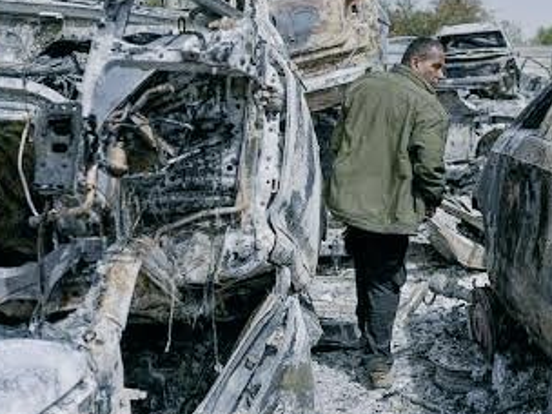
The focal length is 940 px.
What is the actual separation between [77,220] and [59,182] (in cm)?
16

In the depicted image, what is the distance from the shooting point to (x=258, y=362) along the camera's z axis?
3943 millimetres

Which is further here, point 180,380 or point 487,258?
point 487,258

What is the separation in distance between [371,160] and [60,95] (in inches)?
78.9

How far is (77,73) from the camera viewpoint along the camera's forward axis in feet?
14.5

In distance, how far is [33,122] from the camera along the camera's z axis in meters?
3.97

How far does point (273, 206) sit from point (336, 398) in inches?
66.2

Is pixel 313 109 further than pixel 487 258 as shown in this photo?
Yes

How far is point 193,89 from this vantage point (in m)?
4.10

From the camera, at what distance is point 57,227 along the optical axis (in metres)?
3.87

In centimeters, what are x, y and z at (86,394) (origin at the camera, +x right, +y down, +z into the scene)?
(-53, 53, 272)

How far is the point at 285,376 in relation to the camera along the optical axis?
13.4 ft

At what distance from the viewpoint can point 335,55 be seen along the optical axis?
7.98m

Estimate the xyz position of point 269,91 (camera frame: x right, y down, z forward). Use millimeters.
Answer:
(-23, -504, 4169)

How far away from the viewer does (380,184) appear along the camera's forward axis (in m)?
5.42

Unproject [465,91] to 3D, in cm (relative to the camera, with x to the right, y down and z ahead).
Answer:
(217, -132, 1061)

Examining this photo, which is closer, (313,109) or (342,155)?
(342,155)

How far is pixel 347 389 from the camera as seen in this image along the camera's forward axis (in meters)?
5.47

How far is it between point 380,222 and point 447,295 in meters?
1.89

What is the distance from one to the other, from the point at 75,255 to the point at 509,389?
2584mm

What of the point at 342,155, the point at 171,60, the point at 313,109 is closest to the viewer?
the point at 171,60

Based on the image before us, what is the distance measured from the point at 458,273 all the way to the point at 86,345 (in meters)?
5.40

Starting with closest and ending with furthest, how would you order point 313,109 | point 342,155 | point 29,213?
point 29,213 < point 342,155 < point 313,109
